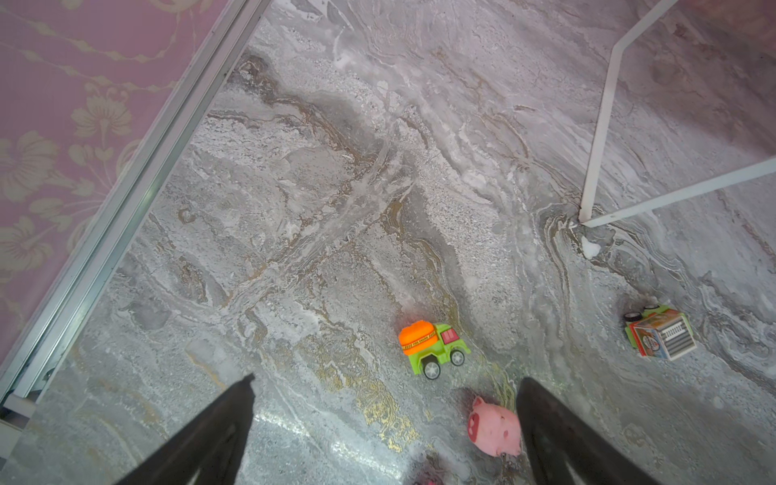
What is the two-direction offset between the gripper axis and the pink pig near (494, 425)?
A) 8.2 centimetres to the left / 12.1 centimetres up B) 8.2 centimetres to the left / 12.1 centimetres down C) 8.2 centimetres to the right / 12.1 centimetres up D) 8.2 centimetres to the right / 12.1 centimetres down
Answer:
D
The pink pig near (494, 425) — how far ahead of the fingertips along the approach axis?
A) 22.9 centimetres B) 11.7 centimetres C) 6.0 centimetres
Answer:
C
